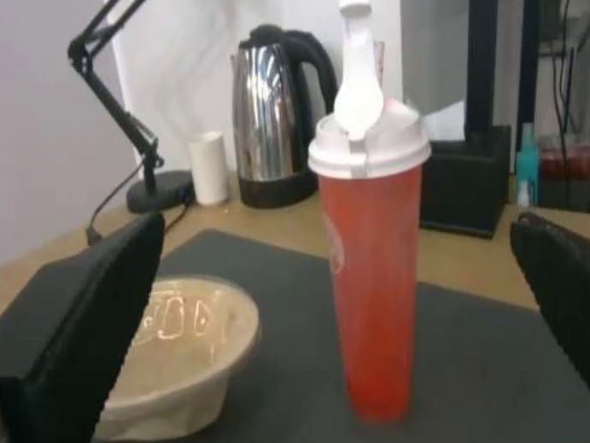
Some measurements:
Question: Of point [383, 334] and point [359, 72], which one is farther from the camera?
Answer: point [383, 334]

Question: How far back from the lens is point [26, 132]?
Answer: 109.9 cm

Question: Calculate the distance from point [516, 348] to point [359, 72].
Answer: 27.6 cm

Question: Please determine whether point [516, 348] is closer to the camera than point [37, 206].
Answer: yes

